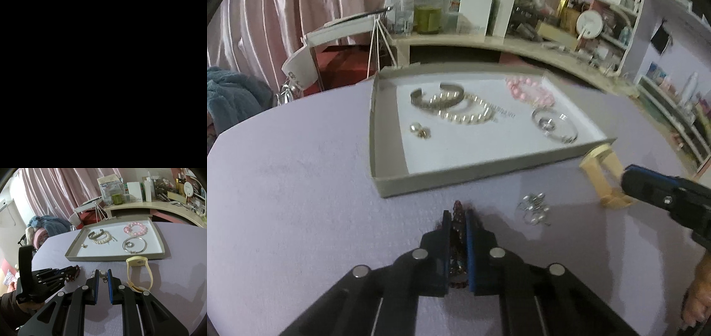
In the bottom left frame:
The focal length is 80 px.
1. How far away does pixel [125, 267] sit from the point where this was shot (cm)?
About 19 cm.
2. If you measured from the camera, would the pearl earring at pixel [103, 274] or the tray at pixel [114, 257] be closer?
The pearl earring is closest.
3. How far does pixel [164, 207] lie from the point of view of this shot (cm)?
Looks like 38 cm.
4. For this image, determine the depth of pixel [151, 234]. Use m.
Pixel [151, 234] sits about 0.23 m away.
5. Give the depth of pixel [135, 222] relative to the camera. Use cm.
Its depth is about 29 cm.
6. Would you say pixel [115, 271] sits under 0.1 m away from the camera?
No
